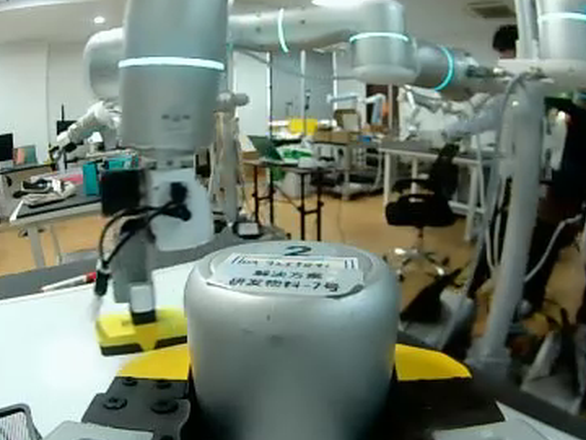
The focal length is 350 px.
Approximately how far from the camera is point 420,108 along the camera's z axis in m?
3.46

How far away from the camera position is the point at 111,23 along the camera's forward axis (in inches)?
141.36

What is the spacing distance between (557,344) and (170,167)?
1.31 m

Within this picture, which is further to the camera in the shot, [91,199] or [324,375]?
[91,199]

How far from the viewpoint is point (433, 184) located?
2.31 meters

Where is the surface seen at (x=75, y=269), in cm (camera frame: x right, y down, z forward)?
(-48.6, 11.8, 65.8)

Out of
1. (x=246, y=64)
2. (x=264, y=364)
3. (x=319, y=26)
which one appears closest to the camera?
(x=264, y=364)

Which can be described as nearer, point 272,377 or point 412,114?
point 272,377

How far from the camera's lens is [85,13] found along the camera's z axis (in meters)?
3.03

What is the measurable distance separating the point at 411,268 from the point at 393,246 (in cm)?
45.9

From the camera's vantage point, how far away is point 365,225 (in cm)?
341.9

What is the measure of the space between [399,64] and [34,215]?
1456mm

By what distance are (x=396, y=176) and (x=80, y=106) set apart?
448.5 centimetres

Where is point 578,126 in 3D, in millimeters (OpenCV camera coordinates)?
(802, -249, 694)

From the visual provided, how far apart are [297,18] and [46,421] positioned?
32.68 inches

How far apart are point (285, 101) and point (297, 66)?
0.60 meters

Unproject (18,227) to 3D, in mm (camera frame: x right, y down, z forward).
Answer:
(-1183, 52, 1142)

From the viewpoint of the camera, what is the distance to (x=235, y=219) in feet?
8.17

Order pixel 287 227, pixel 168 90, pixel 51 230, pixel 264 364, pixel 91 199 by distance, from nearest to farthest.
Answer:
pixel 264 364, pixel 168 90, pixel 91 199, pixel 51 230, pixel 287 227

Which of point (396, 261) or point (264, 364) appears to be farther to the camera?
point (396, 261)

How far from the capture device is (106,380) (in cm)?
35.2

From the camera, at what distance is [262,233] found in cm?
229.2

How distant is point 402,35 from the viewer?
0.60m
